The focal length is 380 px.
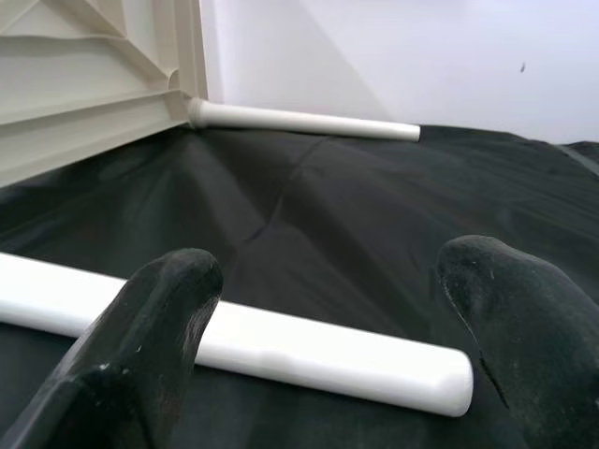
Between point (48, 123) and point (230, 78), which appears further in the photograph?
point (230, 78)

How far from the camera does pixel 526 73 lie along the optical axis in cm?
57.4

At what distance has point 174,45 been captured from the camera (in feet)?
1.834

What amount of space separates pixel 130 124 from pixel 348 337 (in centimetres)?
43.9

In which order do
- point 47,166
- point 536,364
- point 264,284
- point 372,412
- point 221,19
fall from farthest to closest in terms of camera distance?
point 221,19
point 47,166
point 264,284
point 372,412
point 536,364

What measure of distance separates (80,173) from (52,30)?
5.60 inches

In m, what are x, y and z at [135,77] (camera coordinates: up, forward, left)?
(0.189, 0.498, 0.218)

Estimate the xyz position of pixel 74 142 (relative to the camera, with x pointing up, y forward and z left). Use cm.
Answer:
(8.5, 41.1, 24.6)

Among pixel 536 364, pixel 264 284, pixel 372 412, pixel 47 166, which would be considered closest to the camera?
pixel 536 364

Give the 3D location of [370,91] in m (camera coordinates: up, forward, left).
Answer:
(0.214, 0.626, -0.116)

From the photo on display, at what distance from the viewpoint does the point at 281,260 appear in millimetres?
294

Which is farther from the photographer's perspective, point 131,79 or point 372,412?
point 131,79

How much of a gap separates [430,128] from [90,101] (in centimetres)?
49.7

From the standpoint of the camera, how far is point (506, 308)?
0.240 feet

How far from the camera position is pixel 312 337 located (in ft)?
0.617

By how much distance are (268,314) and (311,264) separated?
0.321 ft

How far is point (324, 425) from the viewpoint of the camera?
0.175 meters

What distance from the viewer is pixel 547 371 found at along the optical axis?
0.065m

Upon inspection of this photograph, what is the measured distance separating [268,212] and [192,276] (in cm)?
28.2

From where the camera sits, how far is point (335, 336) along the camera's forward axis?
188 millimetres

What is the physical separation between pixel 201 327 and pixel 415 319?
0.182 metres

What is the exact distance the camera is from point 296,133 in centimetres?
65.2

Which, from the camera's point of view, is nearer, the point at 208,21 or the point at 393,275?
the point at 393,275
